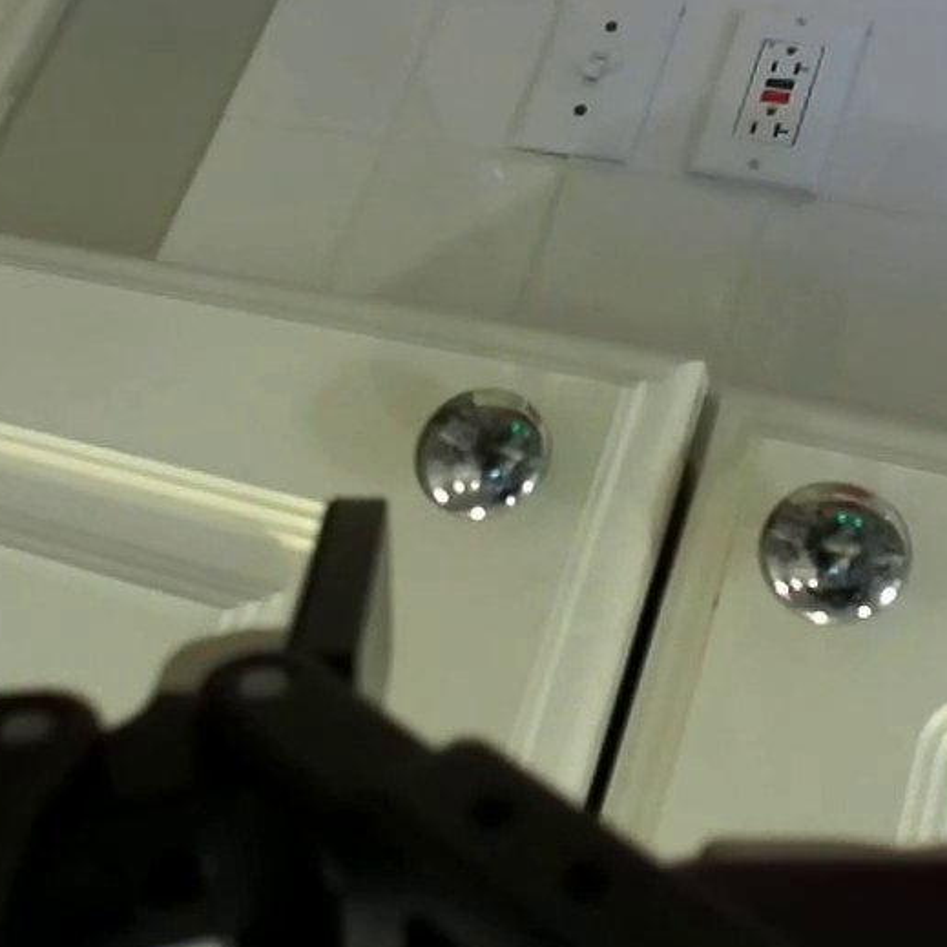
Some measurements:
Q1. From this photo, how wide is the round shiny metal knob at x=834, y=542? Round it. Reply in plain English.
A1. My estimate is 3 cm.

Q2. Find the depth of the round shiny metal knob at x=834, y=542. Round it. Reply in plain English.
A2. I'd estimate 29 cm.

